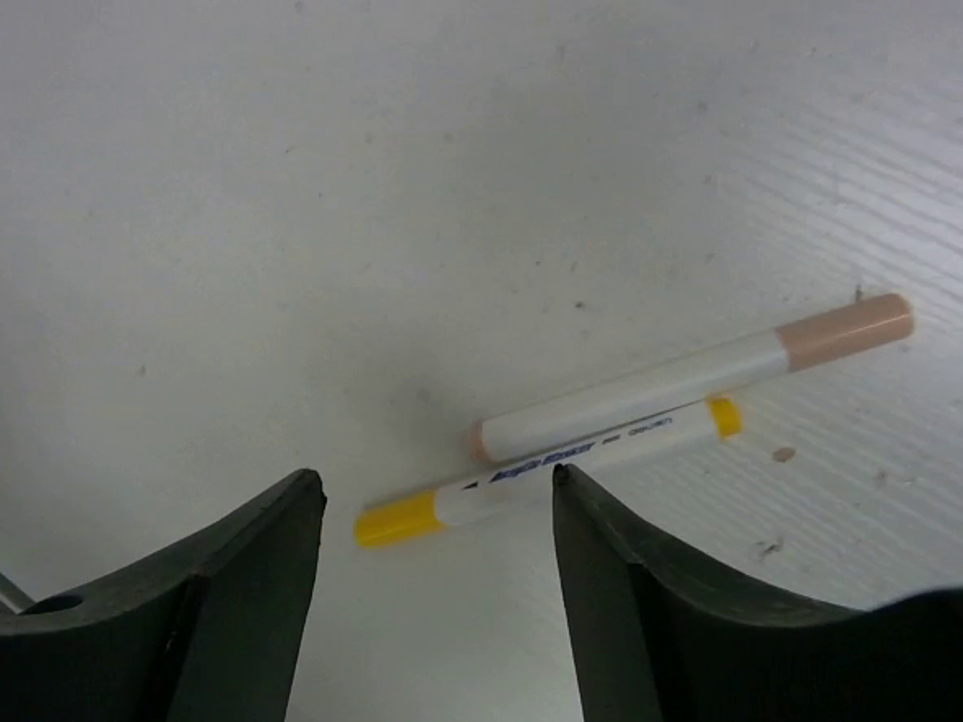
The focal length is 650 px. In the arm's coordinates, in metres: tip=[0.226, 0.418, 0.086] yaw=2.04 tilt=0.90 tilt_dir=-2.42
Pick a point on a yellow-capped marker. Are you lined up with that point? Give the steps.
Yellow-capped marker: pixel (540, 472)
Spot straight below the gripper: (495, 456)
Error right in the picture: about 0.014 m
Error up in the picture: about -0.005 m
Picture right, in the arm's axes = (cos(yaw), sin(yaw)) = (cos(2.04), sin(2.04)) = (-0.452, 0.892)
Picture up, in the arm's axes = (-sin(yaw), cos(yaw)) = (-0.892, -0.452)
Move = error right * picture right + error up * picture up = 0.014 * (-0.452, 0.892) + (-0.005) * (-0.892, -0.452) = (-0.002, 0.015) m
Target = tip + move = (0.226, 0.418) + (-0.002, 0.015) = (0.224, 0.433) m
Length of the move = sqrt((-0.002)^2 + 0.015^2) = 0.015 m
Lined up (within 0.02 m)? 0.015 < 0.02, so yes
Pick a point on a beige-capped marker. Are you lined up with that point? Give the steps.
Beige-capped marker: pixel (692, 379)
Spot straight below the gripper: (495, 456)
Error right in the picture: about 0.057 m
Error up in the picture: about 0.022 m
Picture right, in the arm's axes = (cos(yaw), sin(yaw)) = (cos(2.04), sin(2.04)) = (-0.452, 0.892)
Picture up, in the arm's axes = (-sin(yaw), cos(yaw)) = (-0.892, -0.452)
Move = error right * picture right + error up * picture up = 0.057 * (-0.452, 0.892) + 0.022 * (-0.892, -0.452) = (-0.045, 0.041) m
Target = tip + move = (0.226, 0.418) + (-0.045, 0.041) = (0.181, 0.459) m
Length of the move = sqrt((-0.045)^2 + 0.041^2) = 0.061 m
Lined up (within 0.02 m)? 0.061 >= 0.02, so no
